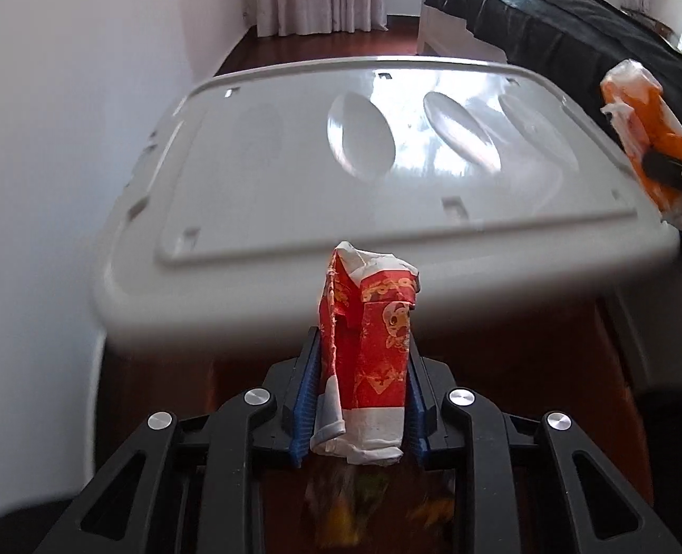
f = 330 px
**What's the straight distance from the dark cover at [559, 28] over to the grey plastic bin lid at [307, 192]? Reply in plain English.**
The straight-line distance between the dark cover at [559, 28] and the grey plastic bin lid at [307, 192] is 24.1 in.

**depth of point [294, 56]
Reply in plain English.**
Point [294, 56] has a depth from the camera of 55.3 in.

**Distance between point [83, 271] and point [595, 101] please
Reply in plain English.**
As the crow flies, point [83, 271] to point [595, 101] is 37.7 in.

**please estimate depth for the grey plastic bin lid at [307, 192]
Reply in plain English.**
The grey plastic bin lid at [307, 192] is at a depth of 10.9 in.

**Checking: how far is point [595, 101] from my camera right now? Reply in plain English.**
Measured from the camera, point [595, 101] is 14.4 in away.

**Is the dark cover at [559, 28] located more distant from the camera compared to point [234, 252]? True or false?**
True

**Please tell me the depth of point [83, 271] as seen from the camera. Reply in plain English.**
Looking through the camera, point [83, 271] is about 17.9 in away.

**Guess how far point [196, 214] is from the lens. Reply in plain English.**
The camera's distance to point [196, 214] comes out to 10.5 in.

